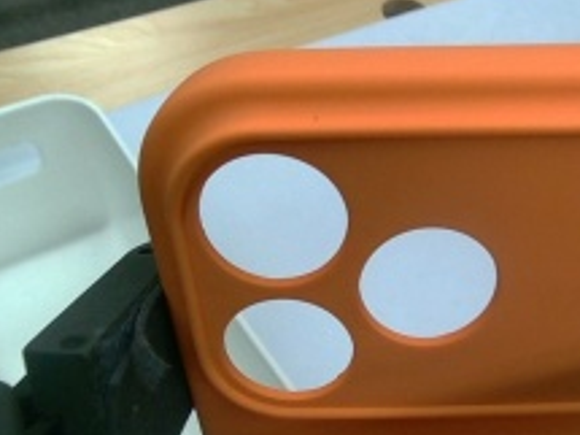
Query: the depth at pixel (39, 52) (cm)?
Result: 47.3
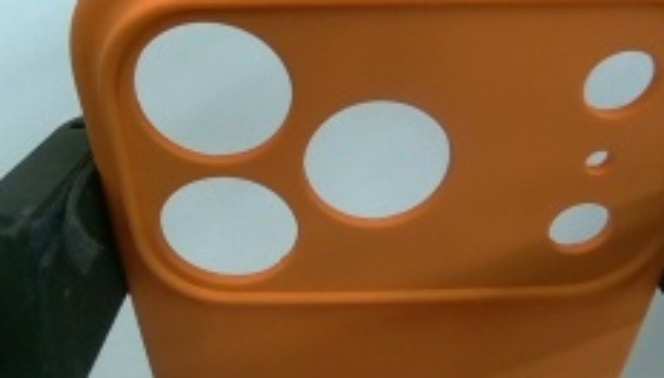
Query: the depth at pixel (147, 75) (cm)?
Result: 27.4
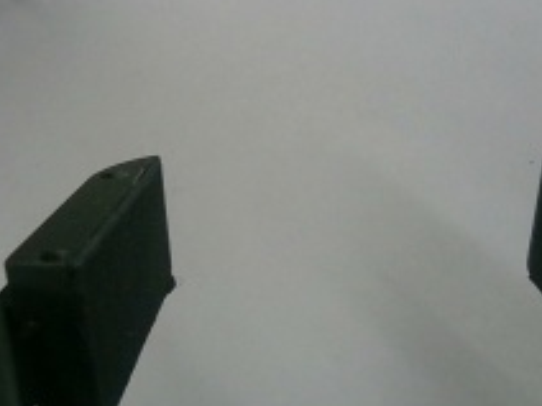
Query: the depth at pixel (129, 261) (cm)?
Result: 8.6
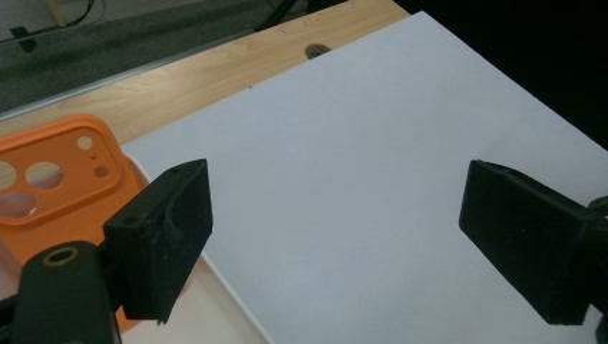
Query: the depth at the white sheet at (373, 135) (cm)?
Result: 39.8
